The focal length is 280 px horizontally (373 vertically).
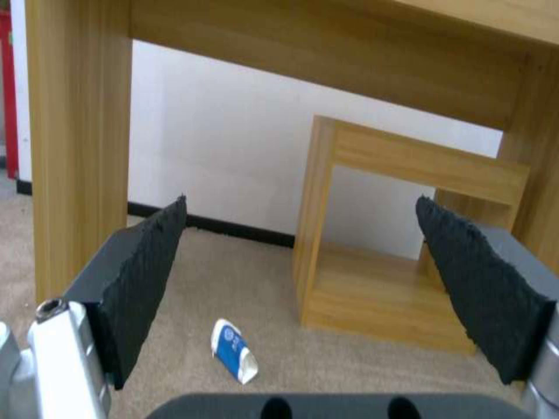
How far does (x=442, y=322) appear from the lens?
2.848 feet

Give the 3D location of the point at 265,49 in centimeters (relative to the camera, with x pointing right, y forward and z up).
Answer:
(-4.5, 88.1, 38.3)

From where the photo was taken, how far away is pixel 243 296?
92.3cm

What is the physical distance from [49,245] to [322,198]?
2.162 ft

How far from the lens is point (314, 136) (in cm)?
100.4

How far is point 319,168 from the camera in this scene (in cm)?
85.3

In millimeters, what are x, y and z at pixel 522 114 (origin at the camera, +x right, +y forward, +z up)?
(785, 899, 239)

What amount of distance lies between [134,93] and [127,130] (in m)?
0.302

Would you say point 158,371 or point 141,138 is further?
point 141,138

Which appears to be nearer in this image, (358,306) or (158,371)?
(158,371)

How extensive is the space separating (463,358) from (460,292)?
97.6 cm

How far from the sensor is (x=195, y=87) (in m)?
1.167

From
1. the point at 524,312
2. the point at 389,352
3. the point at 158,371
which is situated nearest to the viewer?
the point at 524,312

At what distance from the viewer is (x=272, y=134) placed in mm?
1219

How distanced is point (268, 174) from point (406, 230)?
0.668 m

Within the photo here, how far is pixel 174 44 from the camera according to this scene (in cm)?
87.1

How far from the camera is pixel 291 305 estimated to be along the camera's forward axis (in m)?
0.932

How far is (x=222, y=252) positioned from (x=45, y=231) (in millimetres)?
607

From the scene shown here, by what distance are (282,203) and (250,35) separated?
56.9 cm

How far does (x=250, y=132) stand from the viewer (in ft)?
3.986

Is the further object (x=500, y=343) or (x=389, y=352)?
(x=389, y=352)

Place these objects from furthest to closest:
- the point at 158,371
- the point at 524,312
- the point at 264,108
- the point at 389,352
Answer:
the point at 264,108, the point at 389,352, the point at 158,371, the point at 524,312

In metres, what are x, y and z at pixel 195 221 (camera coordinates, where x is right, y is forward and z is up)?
(-0.380, 1.273, -0.031)
